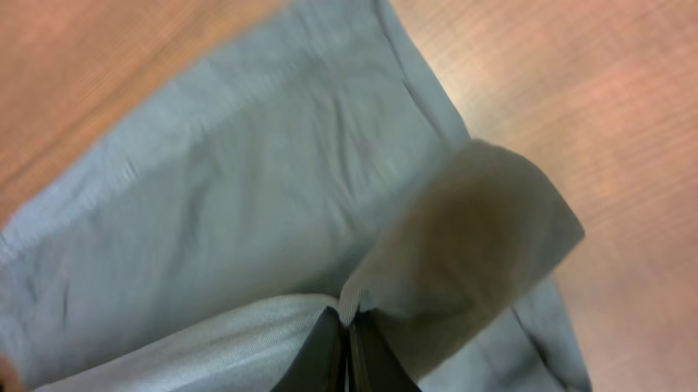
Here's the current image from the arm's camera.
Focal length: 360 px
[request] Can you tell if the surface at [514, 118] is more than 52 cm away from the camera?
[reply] no
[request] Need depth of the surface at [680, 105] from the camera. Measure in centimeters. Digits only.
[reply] 21.8
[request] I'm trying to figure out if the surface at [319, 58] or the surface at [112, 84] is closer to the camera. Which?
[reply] surface at [319, 58]
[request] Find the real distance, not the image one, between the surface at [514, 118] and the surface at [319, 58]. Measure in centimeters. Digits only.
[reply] 15.0
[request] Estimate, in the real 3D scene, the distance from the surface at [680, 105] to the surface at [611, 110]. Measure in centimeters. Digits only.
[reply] 3.7
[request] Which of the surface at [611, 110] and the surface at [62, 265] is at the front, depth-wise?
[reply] surface at [611, 110]
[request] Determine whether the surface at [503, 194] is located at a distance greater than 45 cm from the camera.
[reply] no
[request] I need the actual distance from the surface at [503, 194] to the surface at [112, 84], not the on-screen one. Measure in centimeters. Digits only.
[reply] 34.8
